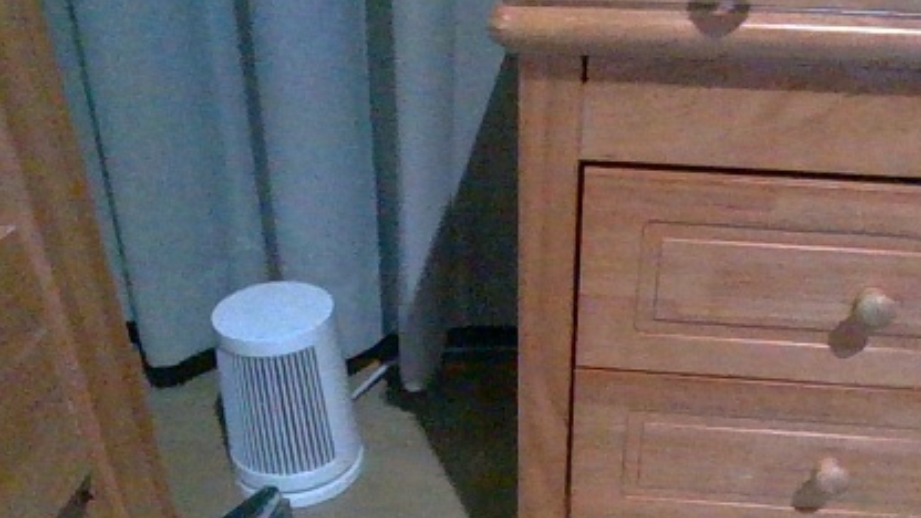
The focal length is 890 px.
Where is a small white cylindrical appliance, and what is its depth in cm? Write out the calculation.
Position in the image: (291, 428)
Opposite edges: (262, 284), (307, 503)
Span in pixels = √((307 − 262)² + (503 − 284)²) = 224 px
Real span ≈ 22.0 cm
Distance from the camera = focal length × real span ÷ span in pixels = 890 × 22.0 ÷ 224 = 87.4 cm
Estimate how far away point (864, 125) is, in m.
0.51
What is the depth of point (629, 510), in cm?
70.0
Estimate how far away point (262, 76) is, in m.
0.81
